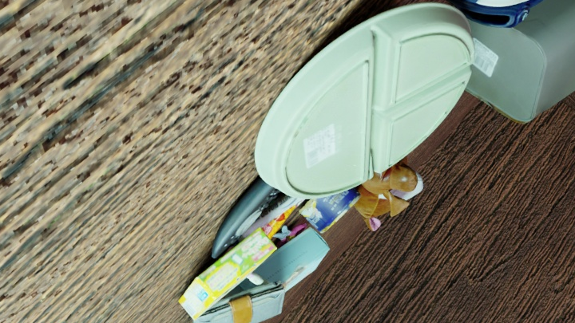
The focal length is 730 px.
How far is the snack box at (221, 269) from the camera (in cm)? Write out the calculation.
Endpoints: (182, 308), (269, 238)
Real span ≈ 12.0 cm
Span in pixels = √((269 − 182)² + (308 − 238)²) = 112 px
Depth = focal length × real span / span in pixels = 730 × 12.0 / 112 = 78.2 cm
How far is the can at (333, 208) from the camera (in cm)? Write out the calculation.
Endpoints: (311, 226), (355, 188)
Real span ≈ 8.6 cm
Span in pixels = √((355 − 311)² + (226 − 188)²) = 58 px
Depth = focal length × real span / span in pixels = 730 × 8.6 / 58 = 108.2 cm
